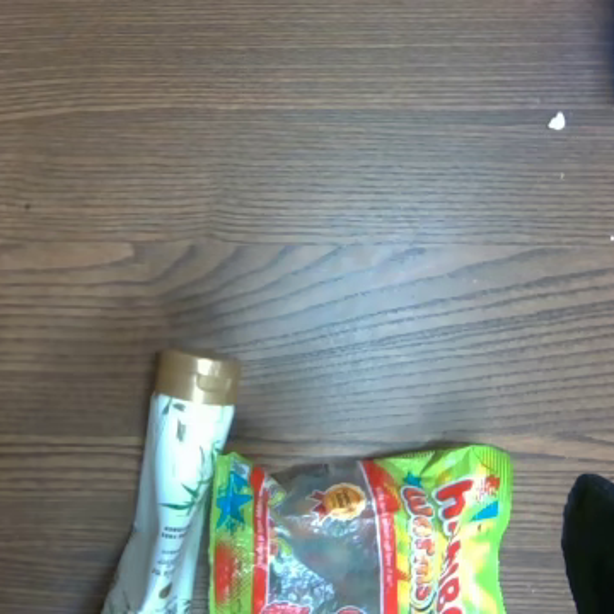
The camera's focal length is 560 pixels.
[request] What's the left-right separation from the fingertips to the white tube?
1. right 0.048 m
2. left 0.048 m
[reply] 2
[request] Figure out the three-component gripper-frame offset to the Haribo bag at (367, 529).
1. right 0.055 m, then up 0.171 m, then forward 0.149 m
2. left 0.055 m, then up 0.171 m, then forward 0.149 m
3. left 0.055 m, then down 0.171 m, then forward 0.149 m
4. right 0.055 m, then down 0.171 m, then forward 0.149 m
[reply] 4
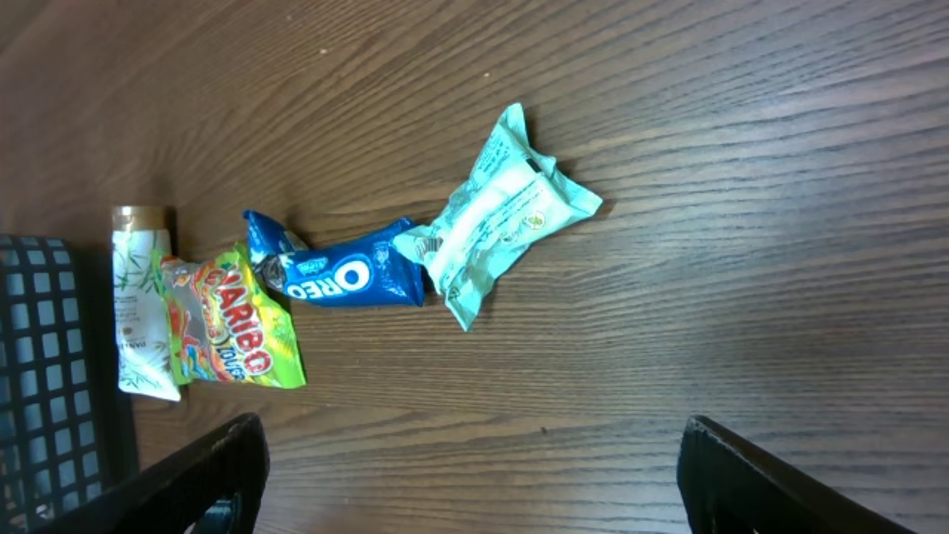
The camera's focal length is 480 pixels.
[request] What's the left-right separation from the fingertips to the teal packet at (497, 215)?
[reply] right 0.014 m
